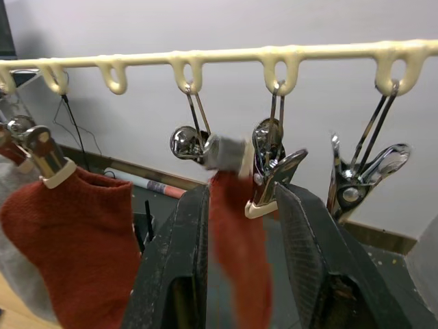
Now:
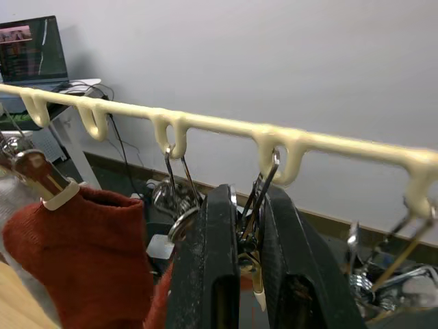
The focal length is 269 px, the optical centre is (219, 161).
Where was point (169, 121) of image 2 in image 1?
moved
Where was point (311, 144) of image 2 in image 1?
moved
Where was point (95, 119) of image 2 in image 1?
moved
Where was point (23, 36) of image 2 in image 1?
out of view
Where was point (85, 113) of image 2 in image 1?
moved
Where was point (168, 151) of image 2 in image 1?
moved
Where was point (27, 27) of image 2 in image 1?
out of view
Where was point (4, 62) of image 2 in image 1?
out of view
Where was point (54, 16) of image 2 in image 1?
out of view
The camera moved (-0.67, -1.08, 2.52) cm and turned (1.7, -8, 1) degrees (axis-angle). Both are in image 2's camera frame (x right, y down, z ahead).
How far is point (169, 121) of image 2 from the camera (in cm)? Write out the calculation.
Same point in image 1: it moved, so can't triangulate
Depth ≈ 8.8 cm
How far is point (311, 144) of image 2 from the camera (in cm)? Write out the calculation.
Same point in image 1: it moved, so can't triangulate
Depth ≈ 7.9 cm
